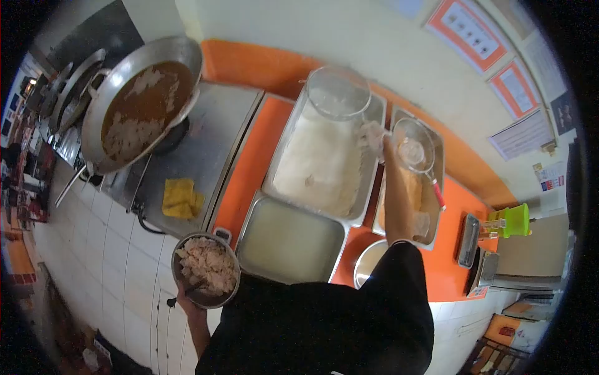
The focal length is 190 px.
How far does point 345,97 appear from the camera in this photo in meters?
0.649

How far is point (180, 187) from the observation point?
2.126ft

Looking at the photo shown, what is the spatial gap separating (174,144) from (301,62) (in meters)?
0.645

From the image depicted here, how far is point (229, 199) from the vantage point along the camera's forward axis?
65.9 centimetres

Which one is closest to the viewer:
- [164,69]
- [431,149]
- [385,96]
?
[164,69]

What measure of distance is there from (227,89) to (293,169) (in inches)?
18.96

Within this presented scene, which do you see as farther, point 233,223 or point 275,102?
point 275,102

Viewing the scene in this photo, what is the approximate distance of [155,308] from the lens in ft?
3.889

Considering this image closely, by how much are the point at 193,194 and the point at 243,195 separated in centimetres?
19.5

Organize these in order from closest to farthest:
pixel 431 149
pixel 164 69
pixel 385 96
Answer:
1. pixel 164 69
2. pixel 431 149
3. pixel 385 96

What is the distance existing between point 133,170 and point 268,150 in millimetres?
580

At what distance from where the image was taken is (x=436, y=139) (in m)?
0.662

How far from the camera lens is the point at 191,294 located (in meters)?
0.385

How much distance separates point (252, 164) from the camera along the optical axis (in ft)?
2.276

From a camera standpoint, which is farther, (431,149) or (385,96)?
(385,96)

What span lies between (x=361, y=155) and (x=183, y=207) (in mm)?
688

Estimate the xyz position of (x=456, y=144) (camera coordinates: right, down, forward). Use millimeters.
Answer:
(819, -203, 646)

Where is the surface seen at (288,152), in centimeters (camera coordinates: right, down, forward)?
(0.1, -12.6, 70.4)

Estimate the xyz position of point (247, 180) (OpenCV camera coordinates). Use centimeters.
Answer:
(-14.7, -2.1, 68.1)

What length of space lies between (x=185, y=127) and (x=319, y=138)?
55.3 cm

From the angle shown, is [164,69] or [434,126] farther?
[434,126]

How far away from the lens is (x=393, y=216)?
386mm

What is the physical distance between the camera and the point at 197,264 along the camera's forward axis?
1.361 feet
